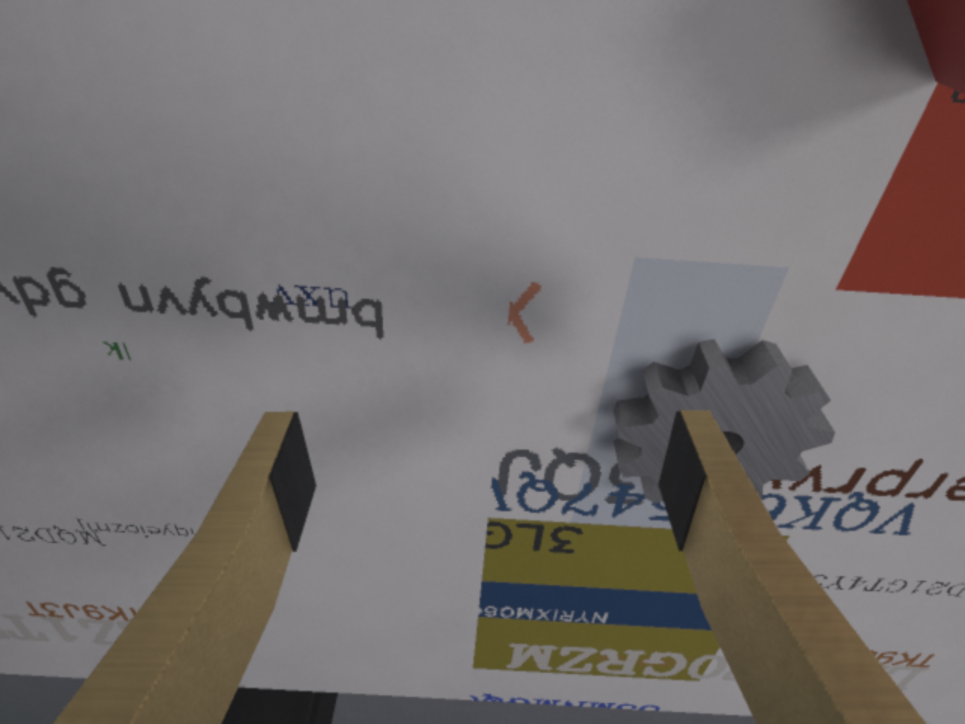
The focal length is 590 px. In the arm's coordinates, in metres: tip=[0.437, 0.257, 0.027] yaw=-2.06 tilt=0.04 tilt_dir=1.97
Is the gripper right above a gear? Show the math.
Gear: pixel (736, 406)
Spot straight below the gripper: (490, 325)
Error right in the picture ~ 0.061 m
Error up in the picture ~ -0.016 m
Picture right, in the arm's axes = (cos(yaw), sin(yaw)) = (cos(-2.06), sin(-2.06)) = (-0.470, -0.883)
Picture up, in the arm's axes = (-sin(yaw), cos(yaw)) = (0.883, -0.470)
Move = error right * picture right + error up * picture up = 0.061 * (-0.470, -0.883) + (-0.016) * (0.883, -0.470) = (-0.043, -0.046) m
Target = tip + move = (0.437, 0.257) + (-0.043, -0.046) = (0.394, 0.211) m
Distance to move = sqrt((-0.043)**2 + (-0.046)**2) = 0.063 m
Lined up (within 0.02 m)? 0.063 >= 0.02, so no
